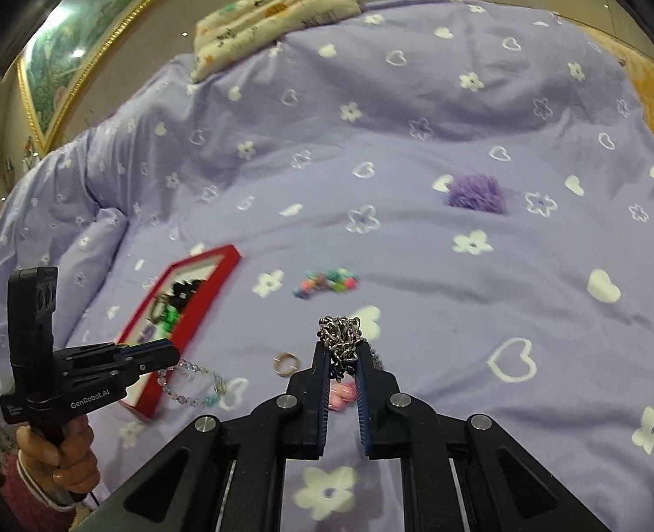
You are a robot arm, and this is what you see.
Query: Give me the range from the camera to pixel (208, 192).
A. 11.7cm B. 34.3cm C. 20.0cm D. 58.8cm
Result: D
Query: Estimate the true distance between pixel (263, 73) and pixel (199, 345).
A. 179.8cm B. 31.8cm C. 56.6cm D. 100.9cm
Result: C
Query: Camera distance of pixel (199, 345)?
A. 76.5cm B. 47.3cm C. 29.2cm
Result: C
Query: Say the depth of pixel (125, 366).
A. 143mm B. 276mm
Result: A
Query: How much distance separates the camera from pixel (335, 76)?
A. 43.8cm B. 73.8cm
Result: A
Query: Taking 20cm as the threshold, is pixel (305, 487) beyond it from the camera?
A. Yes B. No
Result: B
